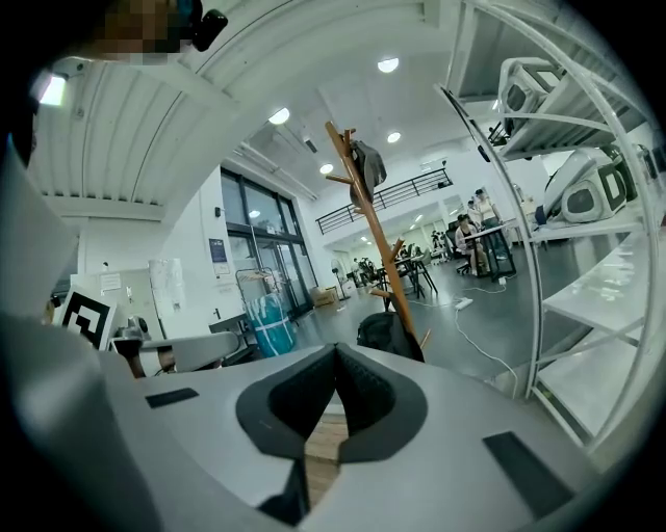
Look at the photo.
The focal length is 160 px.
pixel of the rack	(384, 247)
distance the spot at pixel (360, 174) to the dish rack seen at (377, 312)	can't see any dish rack
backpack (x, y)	(385, 333)
